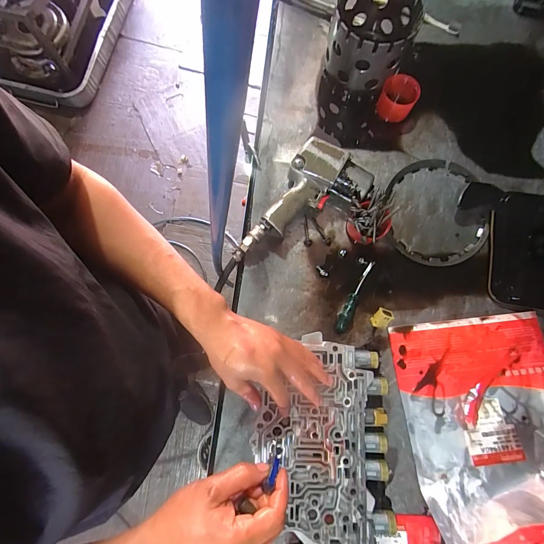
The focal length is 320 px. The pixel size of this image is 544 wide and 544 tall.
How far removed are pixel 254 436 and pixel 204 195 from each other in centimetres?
120.6

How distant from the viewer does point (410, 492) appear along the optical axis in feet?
1.60

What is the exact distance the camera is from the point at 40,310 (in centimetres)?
22.2

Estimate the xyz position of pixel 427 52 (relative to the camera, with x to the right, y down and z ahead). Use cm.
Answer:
(53.6, -75.5, 109.5)

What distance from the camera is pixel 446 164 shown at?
1.965 feet

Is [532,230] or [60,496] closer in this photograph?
[60,496]

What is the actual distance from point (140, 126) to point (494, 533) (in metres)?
1.84

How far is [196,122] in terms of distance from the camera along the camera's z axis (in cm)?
158.4

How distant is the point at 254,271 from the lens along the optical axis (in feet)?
1.78

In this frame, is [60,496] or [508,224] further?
[508,224]

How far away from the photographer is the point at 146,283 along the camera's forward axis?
0.36 metres

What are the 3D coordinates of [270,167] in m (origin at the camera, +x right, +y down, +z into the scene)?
(-0.003, -0.191, 0.583)

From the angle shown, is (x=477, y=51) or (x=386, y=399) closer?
(x=386, y=399)

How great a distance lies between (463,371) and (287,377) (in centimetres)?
33.3

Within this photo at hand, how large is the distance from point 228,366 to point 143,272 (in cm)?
14.4

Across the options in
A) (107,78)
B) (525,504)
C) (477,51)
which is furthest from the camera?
(107,78)

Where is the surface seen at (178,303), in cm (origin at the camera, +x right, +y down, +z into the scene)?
(-10.6, 3.5, 36.0)

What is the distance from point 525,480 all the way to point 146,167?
162.1cm

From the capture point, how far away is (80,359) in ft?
0.83

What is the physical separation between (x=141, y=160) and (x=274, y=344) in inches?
55.83

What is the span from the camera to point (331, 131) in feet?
2.37

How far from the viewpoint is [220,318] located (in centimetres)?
37.2

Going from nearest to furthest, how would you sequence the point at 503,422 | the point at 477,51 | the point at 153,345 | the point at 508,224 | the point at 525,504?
1. the point at 153,345
2. the point at 525,504
3. the point at 503,422
4. the point at 508,224
5. the point at 477,51
